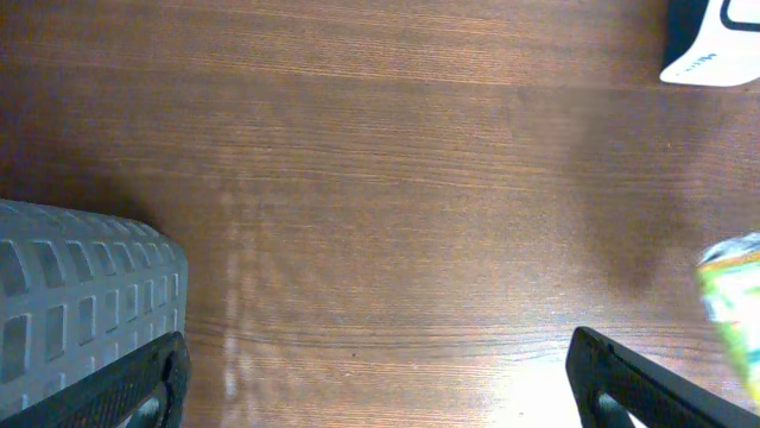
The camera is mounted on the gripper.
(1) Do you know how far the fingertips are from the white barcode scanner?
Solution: From the end effector fingertips to the white barcode scanner it is 41.1cm.
